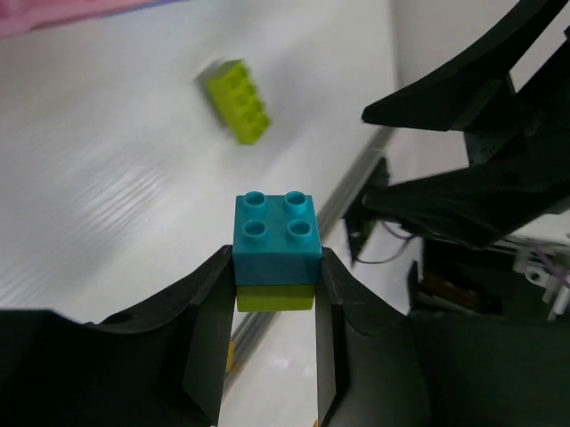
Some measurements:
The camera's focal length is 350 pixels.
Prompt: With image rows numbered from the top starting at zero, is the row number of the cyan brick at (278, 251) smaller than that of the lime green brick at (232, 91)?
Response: no

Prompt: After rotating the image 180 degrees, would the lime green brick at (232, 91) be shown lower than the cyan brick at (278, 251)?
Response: yes

